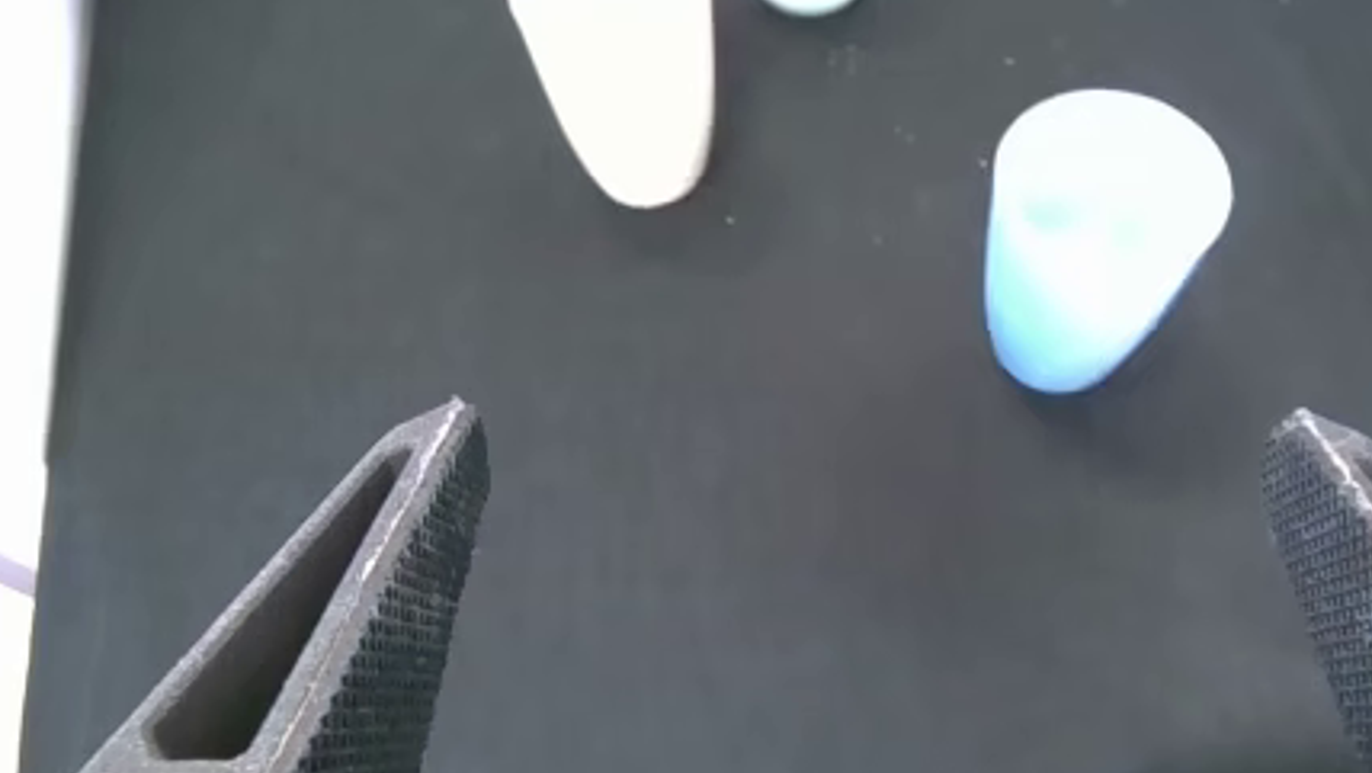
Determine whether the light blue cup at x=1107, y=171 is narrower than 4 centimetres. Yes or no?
no

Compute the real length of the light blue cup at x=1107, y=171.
Roughly 10.7 centimetres at its longest.

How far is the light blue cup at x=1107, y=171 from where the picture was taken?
Looks like 37.2 centimetres.

